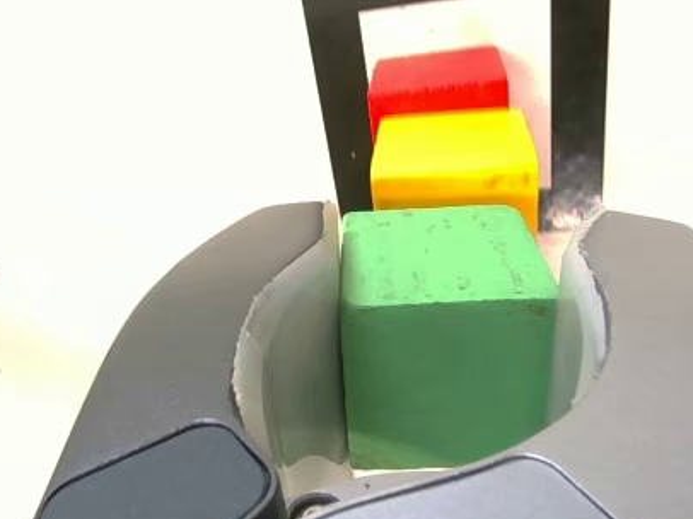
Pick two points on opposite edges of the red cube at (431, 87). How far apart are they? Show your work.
Real span ≈ 4.1 cm
Opposite edges: (369, 100), (507, 72)
Apparent span = √((507 - 369)² + (100 - 72)²) = 141 px
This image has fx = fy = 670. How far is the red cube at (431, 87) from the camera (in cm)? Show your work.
Distance from the camera = focal length × real span / apparent span = 670 × 4.1 / 141 = 19.5 cm
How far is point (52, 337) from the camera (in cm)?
31.3
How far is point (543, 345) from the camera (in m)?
0.112
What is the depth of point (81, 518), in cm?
6.7
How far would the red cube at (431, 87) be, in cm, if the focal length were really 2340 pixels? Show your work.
Distance from the camera = focal length × real span / apparent span = 2340 × 4.1 / 141 = 68.0 cm
